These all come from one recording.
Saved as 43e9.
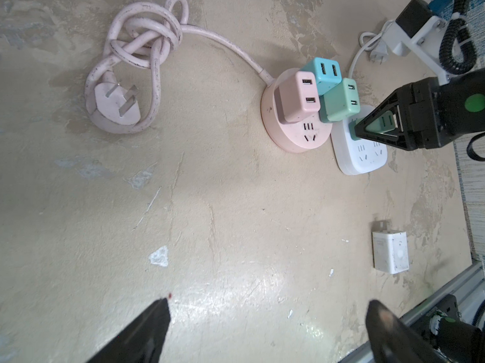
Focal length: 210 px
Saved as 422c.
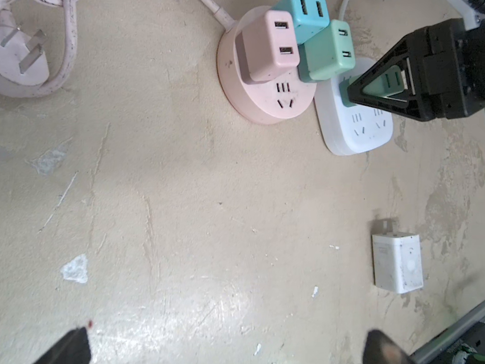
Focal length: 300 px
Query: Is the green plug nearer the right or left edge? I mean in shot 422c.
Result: Right.
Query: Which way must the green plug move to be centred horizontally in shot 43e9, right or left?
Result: Left.
